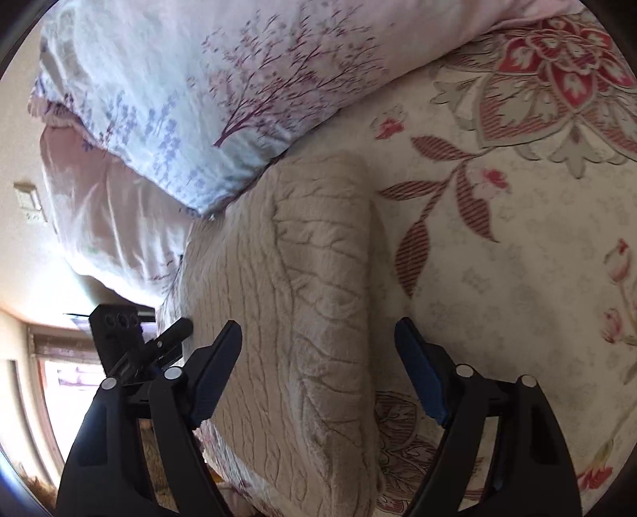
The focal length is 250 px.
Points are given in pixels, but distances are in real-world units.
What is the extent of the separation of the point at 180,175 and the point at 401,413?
0.871ft

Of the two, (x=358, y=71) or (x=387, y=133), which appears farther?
(x=387, y=133)

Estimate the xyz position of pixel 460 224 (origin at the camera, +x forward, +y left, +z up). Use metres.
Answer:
(0.101, -0.067, 0.016)

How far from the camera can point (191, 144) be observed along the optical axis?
0.551 ft

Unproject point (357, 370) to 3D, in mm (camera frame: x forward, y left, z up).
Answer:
(101, -18, -50)

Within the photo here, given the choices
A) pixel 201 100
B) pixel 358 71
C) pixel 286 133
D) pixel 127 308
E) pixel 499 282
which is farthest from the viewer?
pixel 127 308

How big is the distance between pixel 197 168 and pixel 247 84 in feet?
0.338

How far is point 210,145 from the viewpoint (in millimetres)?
168

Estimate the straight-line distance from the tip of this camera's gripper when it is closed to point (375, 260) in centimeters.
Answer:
4.8

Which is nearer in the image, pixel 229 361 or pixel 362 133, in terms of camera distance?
pixel 229 361

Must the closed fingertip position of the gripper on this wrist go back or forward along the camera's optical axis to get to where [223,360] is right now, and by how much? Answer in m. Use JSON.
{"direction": "back", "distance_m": 0.037}

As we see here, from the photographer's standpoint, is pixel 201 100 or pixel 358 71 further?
pixel 201 100

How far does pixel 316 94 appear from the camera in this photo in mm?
126

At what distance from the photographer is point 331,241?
0.116 m

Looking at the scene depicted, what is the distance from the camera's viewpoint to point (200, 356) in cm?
8.5

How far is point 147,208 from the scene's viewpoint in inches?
11.26

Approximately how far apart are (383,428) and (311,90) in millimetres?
205

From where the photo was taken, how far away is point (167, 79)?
111 millimetres

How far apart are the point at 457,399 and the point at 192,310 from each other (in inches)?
9.58

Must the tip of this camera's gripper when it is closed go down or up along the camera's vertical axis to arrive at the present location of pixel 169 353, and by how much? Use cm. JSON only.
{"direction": "down", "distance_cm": 9.0}

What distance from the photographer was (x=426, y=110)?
0.379 feet

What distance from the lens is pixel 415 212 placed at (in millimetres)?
120

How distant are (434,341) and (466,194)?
0.238 ft

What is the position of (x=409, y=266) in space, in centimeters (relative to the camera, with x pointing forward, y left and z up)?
(12.0, -4.7, -0.4)

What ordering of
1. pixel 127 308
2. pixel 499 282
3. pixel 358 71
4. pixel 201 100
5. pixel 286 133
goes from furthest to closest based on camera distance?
pixel 127 308 → pixel 286 133 → pixel 201 100 → pixel 358 71 → pixel 499 282

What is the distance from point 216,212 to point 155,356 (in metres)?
0.182

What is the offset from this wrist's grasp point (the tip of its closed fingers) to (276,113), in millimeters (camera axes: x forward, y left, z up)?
(11, 28, 132)
